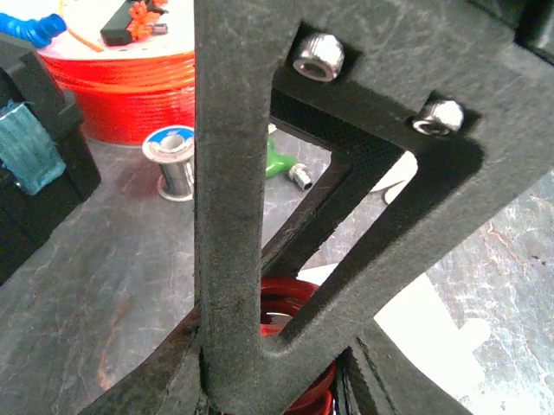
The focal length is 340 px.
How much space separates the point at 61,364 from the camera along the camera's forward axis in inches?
10.99

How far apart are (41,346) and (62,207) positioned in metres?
0.15

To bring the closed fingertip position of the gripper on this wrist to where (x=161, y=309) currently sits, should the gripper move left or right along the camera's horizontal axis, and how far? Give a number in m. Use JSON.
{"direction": "left", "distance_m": 0.113}

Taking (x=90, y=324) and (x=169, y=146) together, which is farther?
(x=169, y=146)

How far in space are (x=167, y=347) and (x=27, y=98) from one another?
324 millimetres

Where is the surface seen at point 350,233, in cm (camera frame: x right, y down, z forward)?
(7.3, 2.3, 36.6)

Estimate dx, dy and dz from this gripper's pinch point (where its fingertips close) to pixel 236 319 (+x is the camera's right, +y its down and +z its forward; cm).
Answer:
(-0.9, -1.4, -3.3)

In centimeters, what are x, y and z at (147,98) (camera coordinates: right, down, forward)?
(-16.6, -14.0, 41.4)

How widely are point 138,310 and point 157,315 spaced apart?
1.9cm

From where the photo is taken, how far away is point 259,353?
0.205 ft

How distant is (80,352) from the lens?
11.25 inches

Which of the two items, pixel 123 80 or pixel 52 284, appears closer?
pixel 52 284

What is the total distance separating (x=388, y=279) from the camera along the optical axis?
61mm

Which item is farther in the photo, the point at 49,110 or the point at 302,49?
the point at 49,110

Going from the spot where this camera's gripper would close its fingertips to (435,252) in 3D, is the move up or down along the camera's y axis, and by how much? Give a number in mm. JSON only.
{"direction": "up", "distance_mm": 26}

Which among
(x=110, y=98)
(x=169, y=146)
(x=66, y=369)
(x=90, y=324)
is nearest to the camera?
(x=66, y=369)

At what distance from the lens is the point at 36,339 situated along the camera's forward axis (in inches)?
11.58

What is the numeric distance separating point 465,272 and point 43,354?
1.284 feet

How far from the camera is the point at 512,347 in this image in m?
0.28

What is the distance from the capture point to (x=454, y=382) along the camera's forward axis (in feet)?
0.83

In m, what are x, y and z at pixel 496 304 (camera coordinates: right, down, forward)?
(0.197, 0.086, 0.307)

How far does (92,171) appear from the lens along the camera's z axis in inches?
15.59

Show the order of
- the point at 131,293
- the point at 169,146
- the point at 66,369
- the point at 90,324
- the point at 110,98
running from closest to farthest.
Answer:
the point at 66,369
the point at 90,324
the point at 131,293
the point at 169,146
the point at 110,98

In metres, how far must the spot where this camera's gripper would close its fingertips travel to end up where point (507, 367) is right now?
0.27

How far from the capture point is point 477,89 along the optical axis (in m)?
0.05

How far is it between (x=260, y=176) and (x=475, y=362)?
287 millimetres

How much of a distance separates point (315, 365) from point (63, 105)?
368mm
